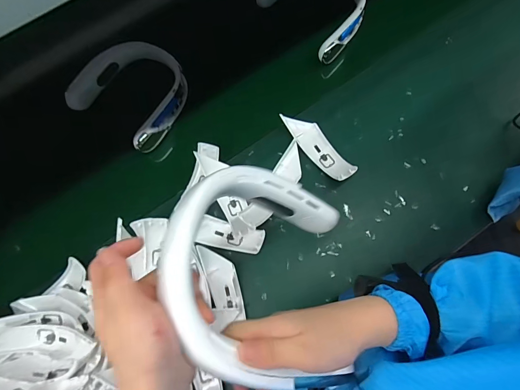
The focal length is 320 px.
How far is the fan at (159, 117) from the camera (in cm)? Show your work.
Endpoints: (88, 62), (177, 117)
Real size ≈ 21.5 cm
Size in pixels = √((177 - 88)² + (117 - 62)²) = 105 px
Distance = focal length · real size / size in pixels = 320 · 21.5 / 105 = 65.5 cm
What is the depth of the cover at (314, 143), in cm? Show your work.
Endpoints: (280, 114), (343, 180)
Real size ≈ 17.6 cm
Size in pixels = √((343 - 280)² + (180 - 114)²) = 91 px
Distance = focal length · real size / size in pixels = 320 · 17.6 / 91 = 61.9 cm
